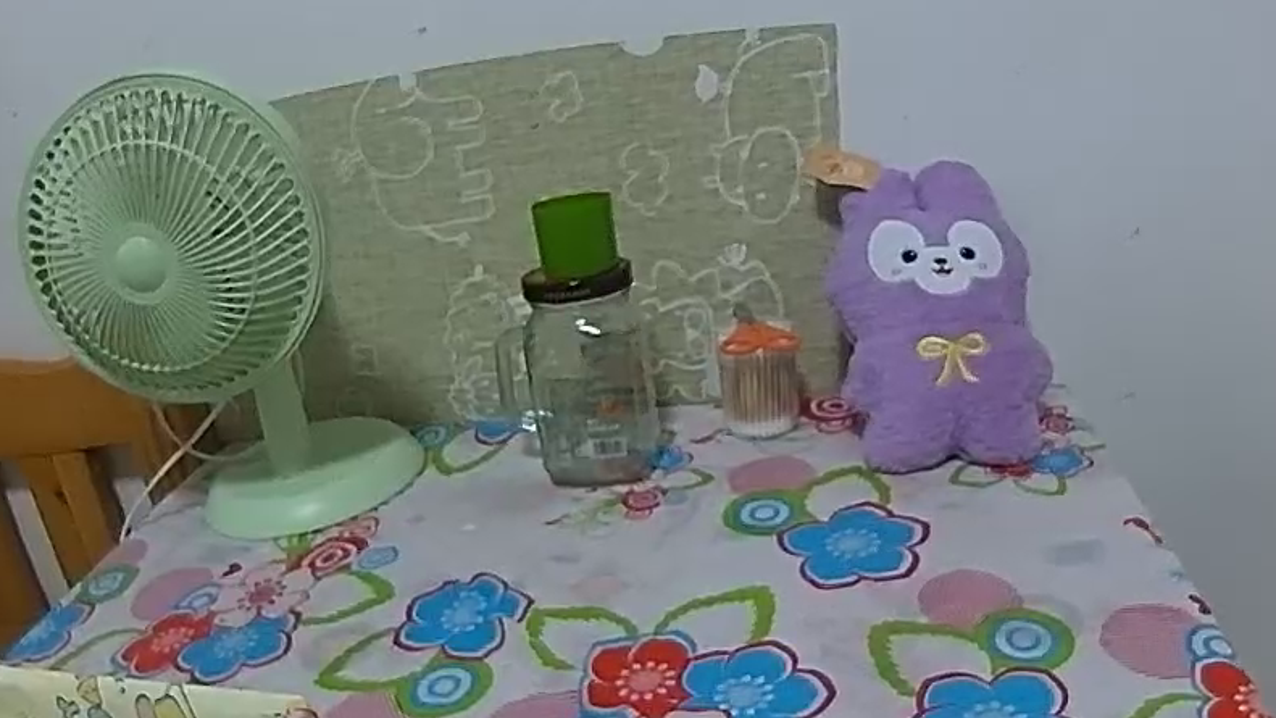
If the robot shifts sideways to the camera's left, does it go away from or toward the purple plush toy?
Answer:
away from
If this image were split down the middle into two tiles, which tile would hold the purple plush toy, right or left?
Answer:
right
